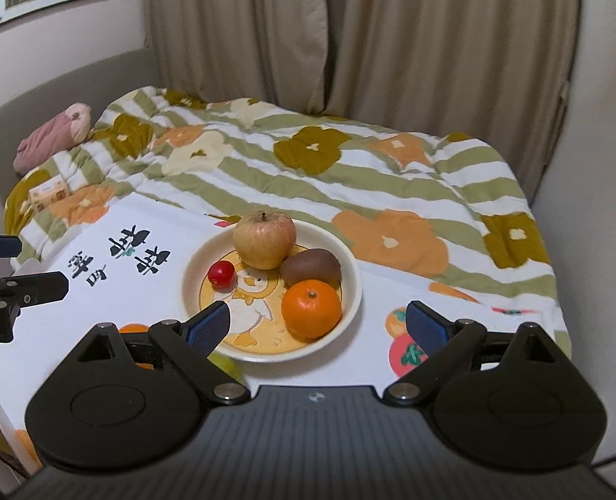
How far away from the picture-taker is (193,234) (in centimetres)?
41.2

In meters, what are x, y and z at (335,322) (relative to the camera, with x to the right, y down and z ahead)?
(0.026, 0.069, 0.276)

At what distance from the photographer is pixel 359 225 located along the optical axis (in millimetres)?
703

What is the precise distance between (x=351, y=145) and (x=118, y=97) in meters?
1.222

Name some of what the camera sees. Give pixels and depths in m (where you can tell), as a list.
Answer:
- striped floral quilt [311,173]: 0.874 m
- background before beige curtains [351,49]: 0.990 m
- green fruit [227,367]
- plate [351,312]: 0.283 m

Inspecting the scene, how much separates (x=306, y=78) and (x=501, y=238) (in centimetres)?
93.0

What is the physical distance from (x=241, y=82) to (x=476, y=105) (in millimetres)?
1106

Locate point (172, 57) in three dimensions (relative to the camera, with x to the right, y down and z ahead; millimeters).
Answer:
(-780, -1078, 1294)

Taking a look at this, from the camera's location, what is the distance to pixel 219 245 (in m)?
0.361

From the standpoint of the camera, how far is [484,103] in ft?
3.184

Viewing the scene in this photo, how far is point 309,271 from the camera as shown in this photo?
31.7 cm

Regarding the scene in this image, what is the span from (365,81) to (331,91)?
15.7cm

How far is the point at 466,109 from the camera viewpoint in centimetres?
102.0

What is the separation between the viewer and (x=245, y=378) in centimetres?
26.2

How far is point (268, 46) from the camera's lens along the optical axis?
1118 millimetres

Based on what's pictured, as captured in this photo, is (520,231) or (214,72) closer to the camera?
(520,231)

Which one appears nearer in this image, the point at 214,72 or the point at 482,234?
the point at 482,234

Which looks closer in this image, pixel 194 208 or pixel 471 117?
pixel 194 208
